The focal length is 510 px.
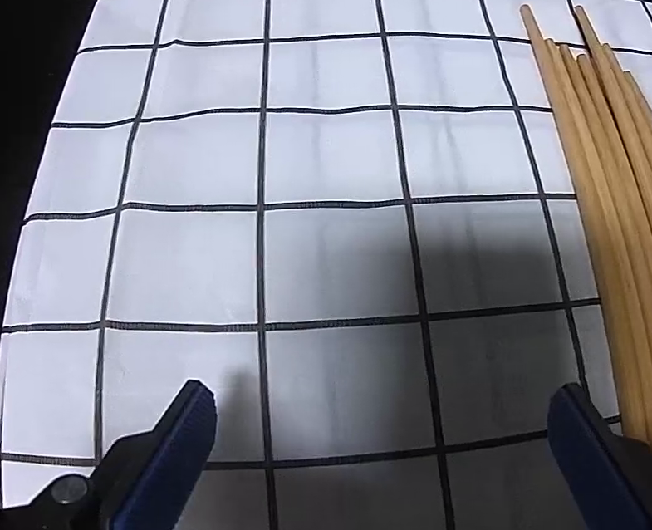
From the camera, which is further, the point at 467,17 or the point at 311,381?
the point at 467,17

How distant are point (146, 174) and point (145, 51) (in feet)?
0.202

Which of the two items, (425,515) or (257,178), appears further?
(257,178)

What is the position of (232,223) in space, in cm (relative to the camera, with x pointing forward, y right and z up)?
(15.9, -3.0, 1.3)

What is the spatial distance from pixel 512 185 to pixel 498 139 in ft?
0.064

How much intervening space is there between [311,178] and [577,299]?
0.096m

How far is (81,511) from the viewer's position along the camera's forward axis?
0.070 m

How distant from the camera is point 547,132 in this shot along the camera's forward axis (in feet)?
0.567

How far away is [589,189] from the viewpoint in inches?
6.32

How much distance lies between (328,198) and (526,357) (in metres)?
0.080

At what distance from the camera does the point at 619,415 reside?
0.436 feet

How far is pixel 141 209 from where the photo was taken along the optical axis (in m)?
0.158

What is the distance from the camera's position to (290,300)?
15.0 cm

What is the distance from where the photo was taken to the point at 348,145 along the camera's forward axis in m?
0.171

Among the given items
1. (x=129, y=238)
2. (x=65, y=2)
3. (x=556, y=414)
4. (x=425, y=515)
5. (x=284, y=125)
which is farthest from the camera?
(x=65, y=2)

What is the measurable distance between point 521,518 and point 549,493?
11 millimetres

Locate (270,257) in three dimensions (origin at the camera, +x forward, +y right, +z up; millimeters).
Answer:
(155, -17, 2)

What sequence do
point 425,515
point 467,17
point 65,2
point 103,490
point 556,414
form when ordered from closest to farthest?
point 103,490
point 556,414
point 425,515
point 467,17
point 65,2

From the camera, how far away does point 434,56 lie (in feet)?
0.613

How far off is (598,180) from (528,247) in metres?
0.041

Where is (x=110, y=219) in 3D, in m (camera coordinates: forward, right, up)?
(0.156, -0.071, 0.014)

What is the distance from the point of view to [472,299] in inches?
5.88

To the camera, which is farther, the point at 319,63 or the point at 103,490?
the point at 319,63
